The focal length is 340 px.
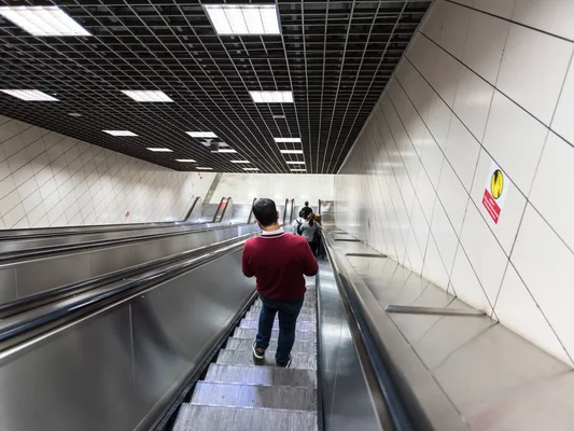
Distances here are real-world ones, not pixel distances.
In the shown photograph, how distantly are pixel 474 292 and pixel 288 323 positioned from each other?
147 centimetres

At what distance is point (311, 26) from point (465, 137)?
77.5 inches

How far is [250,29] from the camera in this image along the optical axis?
341 cm

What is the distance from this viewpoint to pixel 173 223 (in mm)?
13315

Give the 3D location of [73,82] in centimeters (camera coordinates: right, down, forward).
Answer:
(-333, -207, 516)

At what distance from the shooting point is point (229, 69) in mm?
4516

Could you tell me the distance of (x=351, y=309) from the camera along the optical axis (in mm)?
1695

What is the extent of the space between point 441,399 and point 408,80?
3.71 m

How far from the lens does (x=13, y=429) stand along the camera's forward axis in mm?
1156

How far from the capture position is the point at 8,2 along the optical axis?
9.99ft

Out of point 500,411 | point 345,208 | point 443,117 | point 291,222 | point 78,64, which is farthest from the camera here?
point 291,222

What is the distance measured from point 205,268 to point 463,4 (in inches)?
121

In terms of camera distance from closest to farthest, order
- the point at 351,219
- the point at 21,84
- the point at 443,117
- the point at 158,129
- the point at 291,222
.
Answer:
the point at 443,117, the point at 21,84, the point at 158,129, the point at 351,219, the point at 291,222

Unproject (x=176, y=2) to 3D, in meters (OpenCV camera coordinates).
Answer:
(-0.99, -1.90, 2.98)

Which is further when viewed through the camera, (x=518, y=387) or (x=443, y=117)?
(x=443, y=117)

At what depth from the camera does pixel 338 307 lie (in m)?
2.14

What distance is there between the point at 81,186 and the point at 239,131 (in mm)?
5622

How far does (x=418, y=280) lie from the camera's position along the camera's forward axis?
2979 mm

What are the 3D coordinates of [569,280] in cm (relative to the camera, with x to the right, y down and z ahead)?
(106, 25, 130)

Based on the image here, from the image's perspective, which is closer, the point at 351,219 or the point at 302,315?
the point at 302,315

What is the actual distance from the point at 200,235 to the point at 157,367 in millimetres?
6135

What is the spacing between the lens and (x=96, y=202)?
35.9 feet
